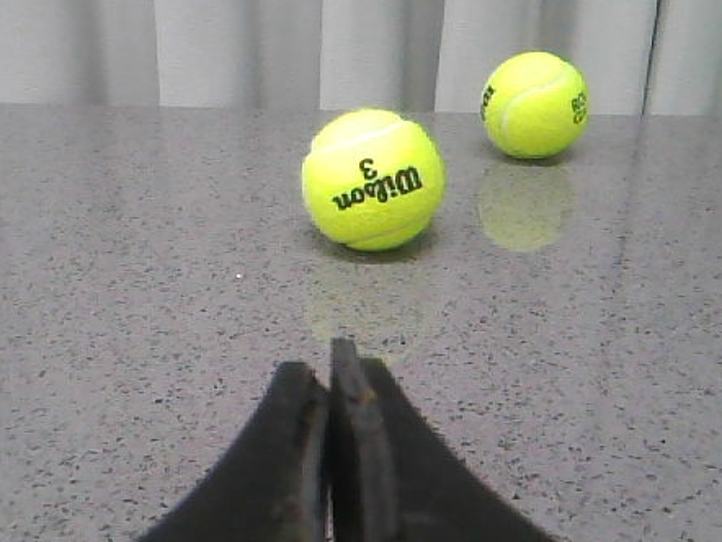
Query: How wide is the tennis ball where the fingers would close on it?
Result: Roughly 7.1 cm.
